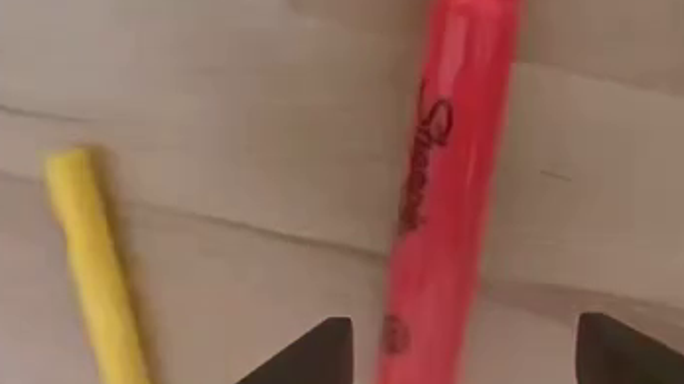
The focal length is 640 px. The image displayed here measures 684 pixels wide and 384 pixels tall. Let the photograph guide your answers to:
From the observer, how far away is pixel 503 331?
0.141 meters

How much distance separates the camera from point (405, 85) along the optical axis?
130mm

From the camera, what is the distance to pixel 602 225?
5.15 inches

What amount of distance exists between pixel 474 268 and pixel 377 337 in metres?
0.033

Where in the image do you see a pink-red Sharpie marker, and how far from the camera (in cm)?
[450, 150], 11.5 cm

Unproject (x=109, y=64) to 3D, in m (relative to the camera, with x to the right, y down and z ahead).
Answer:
(-0.047, -0.026, 0.139)

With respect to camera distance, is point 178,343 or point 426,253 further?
point 178,343

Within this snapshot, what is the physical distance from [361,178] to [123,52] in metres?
0.055

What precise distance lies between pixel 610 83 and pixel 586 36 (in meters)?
0.010

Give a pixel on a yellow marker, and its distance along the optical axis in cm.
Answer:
(107,296), 14.7 cm

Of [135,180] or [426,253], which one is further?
[135,180]

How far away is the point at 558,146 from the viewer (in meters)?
0.128

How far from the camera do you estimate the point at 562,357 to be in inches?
5.53

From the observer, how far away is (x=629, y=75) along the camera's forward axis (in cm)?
12.2

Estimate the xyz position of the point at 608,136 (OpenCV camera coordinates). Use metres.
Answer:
(0.054, -0.011, 0.126)

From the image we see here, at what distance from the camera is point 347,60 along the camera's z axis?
0.428 feet

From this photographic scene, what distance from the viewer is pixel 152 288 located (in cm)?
15.2

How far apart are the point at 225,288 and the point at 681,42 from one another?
11.0 centimetres
